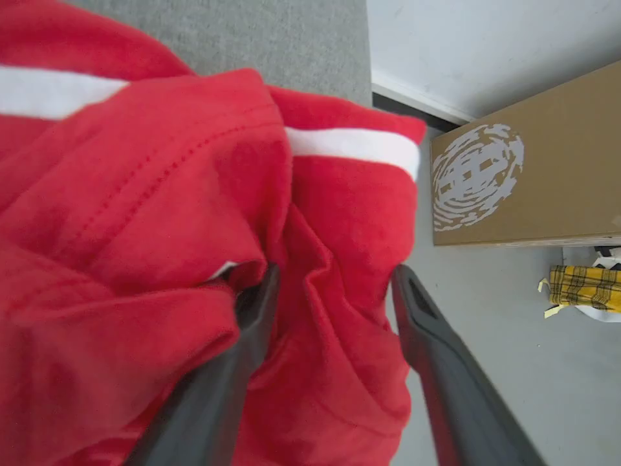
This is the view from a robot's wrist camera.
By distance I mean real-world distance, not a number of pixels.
How far is pixel (526, 180) to pixel (173, 41)? Tell me briefly.
About 0.529 m.
How far is pixel (158, 26) to pixel (277, 52)? Tell me briefly.
About 0.054 m.
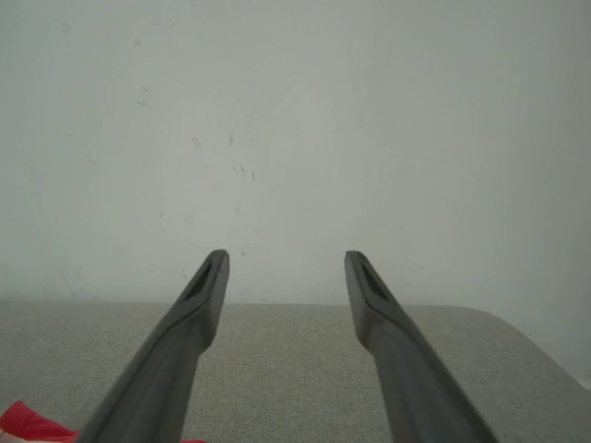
How far is pixel (149, 31) to pixel (317, 31)? Tell me briefly.
About 0.264 m.
How far is pixel (521, 95) to pixel (44, 90)? Tell me briefly.
About 0.804 m.
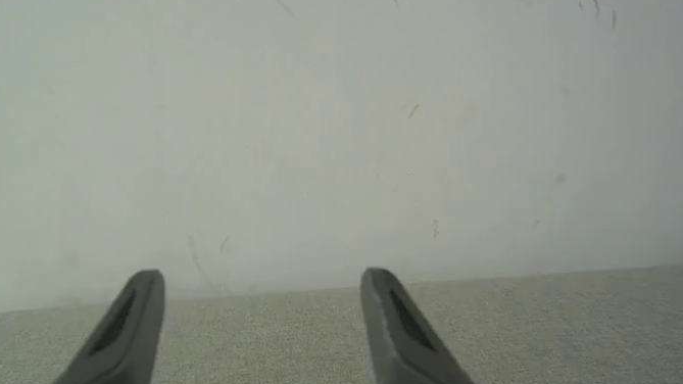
How far is pixel (402, 221) to pixel (504, 92)? Tell me briefly.
About 0.167 m.
How far is pixel (237, 86) to pixel (662, 319)? Tell me briefly.
About 0.380 m.
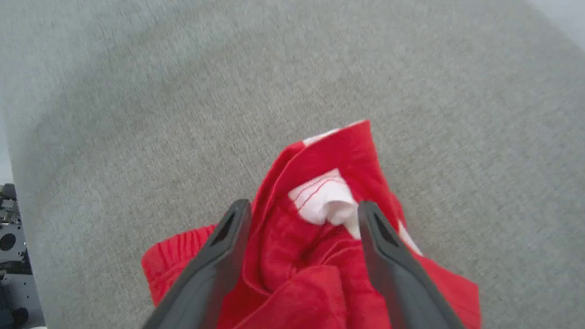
How far is pixel (235, 155) to pixel (157, 32)? Tell me briefly.
About 0.134 m.
How far is pixel (425, 119) to pixel (107, 131)? Tell me briefly.
About 0.226 m.
